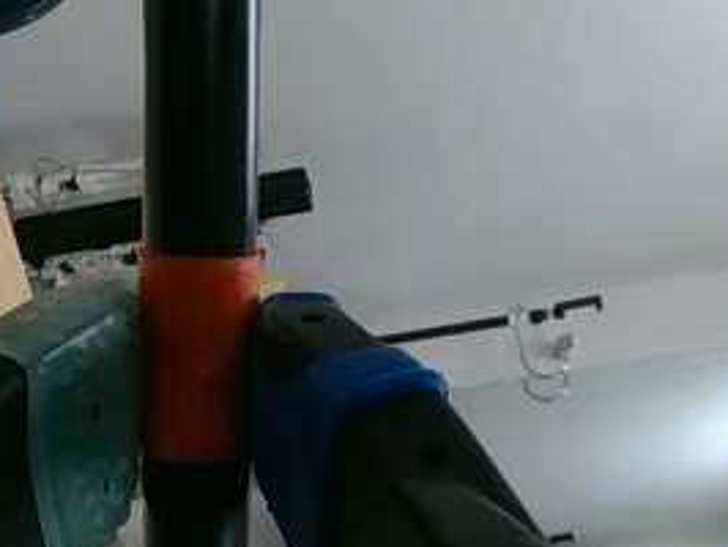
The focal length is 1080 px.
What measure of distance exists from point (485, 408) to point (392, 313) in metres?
0.336

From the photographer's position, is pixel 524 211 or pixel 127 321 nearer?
pixel 127 321

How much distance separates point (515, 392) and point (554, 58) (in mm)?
1019

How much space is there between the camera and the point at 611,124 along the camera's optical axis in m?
2.186

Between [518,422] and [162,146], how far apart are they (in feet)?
8.689

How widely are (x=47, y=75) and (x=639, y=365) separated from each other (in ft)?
5.296

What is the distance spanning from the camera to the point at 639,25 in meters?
1.944

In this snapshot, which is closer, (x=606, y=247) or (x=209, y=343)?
(x=209, y=343)

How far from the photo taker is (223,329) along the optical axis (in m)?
0.117

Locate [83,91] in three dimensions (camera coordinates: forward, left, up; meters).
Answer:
(1.913, 0.508, 0.328)

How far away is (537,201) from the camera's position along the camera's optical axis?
2397mm

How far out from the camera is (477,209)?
2390 mm

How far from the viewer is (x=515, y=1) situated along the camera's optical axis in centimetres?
186.0

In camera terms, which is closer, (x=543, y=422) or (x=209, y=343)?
(x=209, y=343)

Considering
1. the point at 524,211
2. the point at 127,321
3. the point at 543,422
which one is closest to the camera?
the point at 127,321

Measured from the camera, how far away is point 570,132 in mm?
2188

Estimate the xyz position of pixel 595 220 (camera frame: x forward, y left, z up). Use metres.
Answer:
(2.483, -0.523, 0.120)

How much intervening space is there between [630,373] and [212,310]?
8.848ft

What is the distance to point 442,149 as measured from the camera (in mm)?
2183

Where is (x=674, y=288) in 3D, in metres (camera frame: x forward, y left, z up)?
(2.775, -0.785, -0.040)

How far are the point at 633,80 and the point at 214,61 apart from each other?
2.060m

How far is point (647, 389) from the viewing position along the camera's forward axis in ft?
8.831

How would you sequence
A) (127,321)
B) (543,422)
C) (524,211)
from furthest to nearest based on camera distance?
1. (543,422)
2. (524,211)
3. (127,321)
